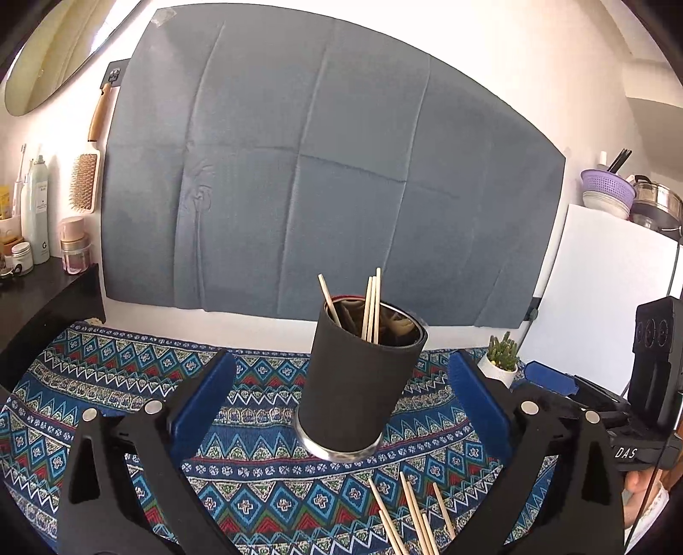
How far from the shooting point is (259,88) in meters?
0.342

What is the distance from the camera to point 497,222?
562mm

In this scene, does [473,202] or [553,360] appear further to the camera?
[553,360]

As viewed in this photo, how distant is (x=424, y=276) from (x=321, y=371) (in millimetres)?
391

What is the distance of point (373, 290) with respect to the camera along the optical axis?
292 mm

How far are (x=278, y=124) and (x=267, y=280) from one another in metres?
0.277

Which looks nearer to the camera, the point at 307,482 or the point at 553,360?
the point at 307,482

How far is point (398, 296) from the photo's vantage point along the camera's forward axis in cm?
55.6

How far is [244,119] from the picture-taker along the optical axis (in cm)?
35.7

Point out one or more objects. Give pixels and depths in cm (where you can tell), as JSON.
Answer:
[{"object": "black cylindrical cup", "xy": [354, 384], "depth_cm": 21.5}, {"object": "patterned blue cloth", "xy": [107, 376]}, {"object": "white cabinet", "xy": [598, 299]}]

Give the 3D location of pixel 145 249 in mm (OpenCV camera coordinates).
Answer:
(-359, -53, 387)

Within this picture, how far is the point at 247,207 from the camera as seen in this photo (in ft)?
1.355

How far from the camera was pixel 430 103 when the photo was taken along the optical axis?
41.8cm

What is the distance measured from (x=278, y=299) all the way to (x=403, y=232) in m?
0.274

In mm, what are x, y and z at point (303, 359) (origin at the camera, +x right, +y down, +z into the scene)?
(-60, 130, 409)

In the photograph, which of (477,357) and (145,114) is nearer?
(145,114)

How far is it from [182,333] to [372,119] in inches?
21.37

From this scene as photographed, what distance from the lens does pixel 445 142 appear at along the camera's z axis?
45.7 cm
